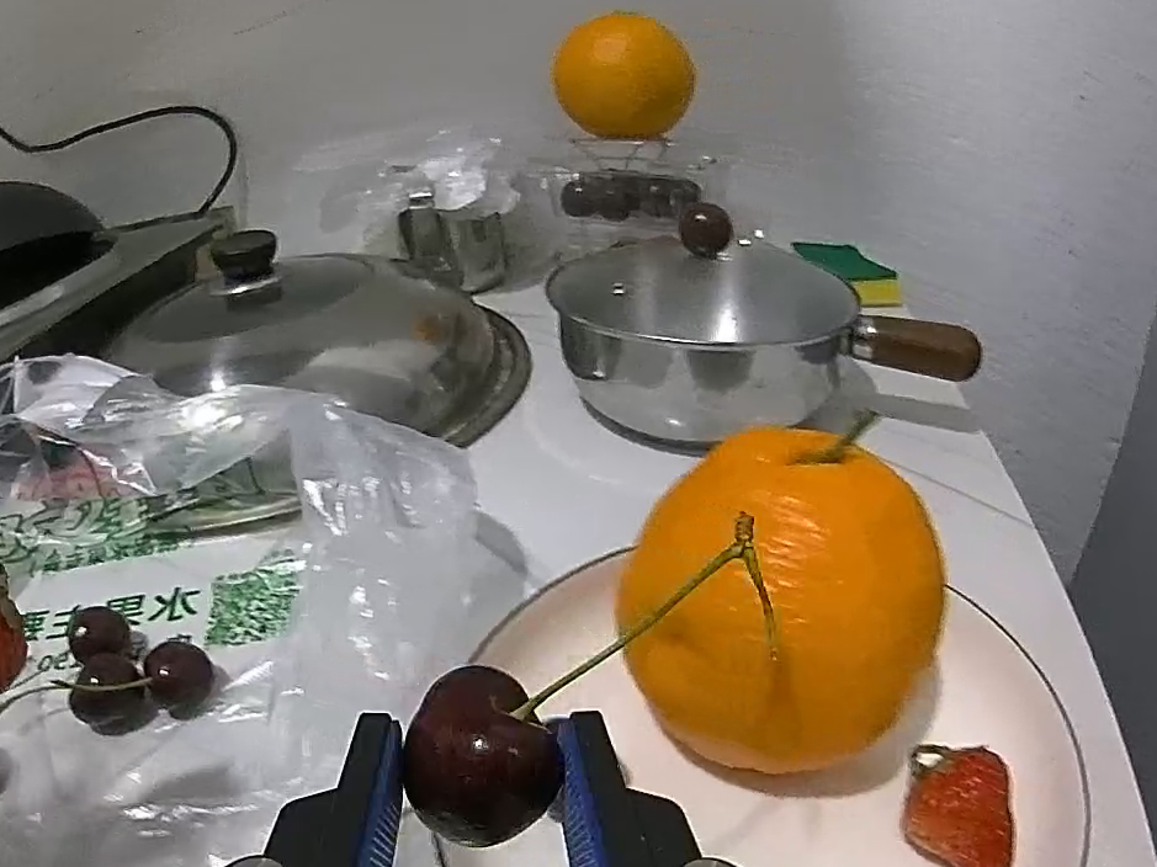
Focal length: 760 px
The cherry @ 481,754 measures 2.3 centimeters across.
